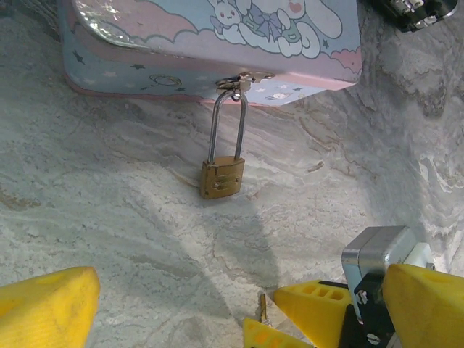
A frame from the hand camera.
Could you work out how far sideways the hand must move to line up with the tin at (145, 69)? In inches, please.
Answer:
1.7 in left
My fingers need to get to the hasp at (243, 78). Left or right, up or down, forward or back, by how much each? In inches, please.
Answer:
0.1 in right, then 2.0 in up, then 3.7 in forward
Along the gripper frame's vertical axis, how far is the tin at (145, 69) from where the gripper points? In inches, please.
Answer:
2.3 in up
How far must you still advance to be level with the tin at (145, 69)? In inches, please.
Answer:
about 2.8 in
